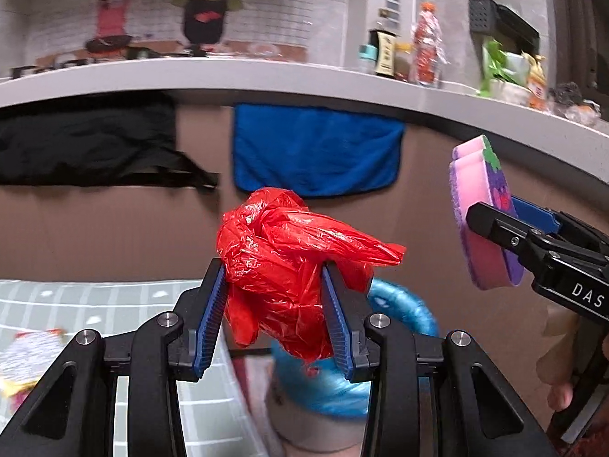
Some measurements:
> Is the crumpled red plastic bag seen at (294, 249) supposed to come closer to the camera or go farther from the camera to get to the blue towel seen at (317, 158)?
farther
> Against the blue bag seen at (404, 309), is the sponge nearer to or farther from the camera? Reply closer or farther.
closer
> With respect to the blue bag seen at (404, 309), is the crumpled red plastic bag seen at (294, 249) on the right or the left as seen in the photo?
left
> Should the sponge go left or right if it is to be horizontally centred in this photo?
left
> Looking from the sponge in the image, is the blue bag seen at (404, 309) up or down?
down
